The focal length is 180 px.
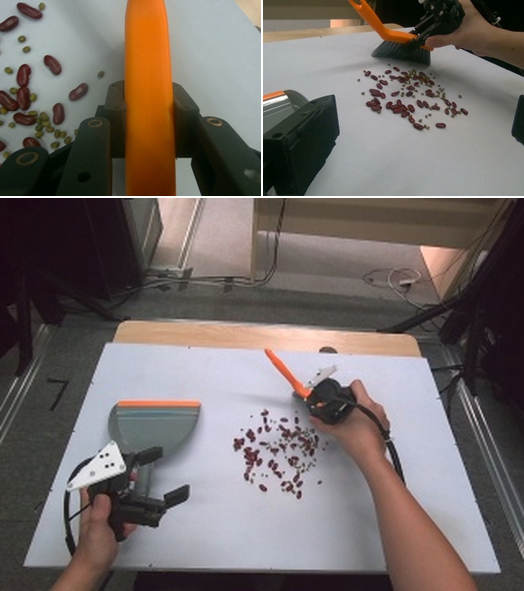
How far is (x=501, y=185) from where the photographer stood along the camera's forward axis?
20.3cm

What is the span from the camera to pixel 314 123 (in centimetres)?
7.4

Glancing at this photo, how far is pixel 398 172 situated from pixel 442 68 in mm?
316

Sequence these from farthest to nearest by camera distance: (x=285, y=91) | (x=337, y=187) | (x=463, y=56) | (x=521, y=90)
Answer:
(x=463, y=56) > (x=521, y=90) > (x=285, y=91) > (x=337, y=187)

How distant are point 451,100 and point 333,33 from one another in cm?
39.6

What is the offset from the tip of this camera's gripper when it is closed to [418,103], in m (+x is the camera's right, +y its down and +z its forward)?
(0.024, 0.007, 0.189)

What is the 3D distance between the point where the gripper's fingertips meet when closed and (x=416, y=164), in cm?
12.3

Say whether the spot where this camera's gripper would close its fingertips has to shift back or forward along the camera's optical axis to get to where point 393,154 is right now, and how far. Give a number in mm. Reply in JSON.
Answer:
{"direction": "forward", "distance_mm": 102}

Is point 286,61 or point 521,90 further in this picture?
point 521,90

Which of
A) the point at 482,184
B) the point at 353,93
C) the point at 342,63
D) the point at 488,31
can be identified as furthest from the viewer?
the point at 342,63

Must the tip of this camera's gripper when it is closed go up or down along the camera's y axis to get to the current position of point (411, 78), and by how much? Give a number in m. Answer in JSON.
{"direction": "up", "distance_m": 0.042}

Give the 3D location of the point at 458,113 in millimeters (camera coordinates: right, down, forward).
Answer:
(114, 28, 303)

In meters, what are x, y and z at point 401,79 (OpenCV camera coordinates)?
(0.016, -0.036, 0.352)

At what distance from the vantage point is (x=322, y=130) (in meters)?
0.08

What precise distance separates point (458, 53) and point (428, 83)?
268 mm

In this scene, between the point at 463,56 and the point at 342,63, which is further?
the point at 463,56

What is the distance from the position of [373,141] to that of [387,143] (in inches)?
0.69

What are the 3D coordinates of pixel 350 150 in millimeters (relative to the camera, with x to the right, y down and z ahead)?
(-49, 60, 205)

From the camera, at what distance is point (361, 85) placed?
313 mm

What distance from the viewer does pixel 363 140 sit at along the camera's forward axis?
220 mm

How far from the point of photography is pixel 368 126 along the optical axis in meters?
0.24

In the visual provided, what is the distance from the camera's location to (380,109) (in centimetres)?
26.9

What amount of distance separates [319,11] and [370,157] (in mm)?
1638

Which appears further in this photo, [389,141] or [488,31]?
[488,31]

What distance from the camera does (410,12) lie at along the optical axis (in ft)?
4.18

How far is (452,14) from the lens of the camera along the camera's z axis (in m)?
0.29

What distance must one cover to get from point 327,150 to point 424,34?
0.31 metres
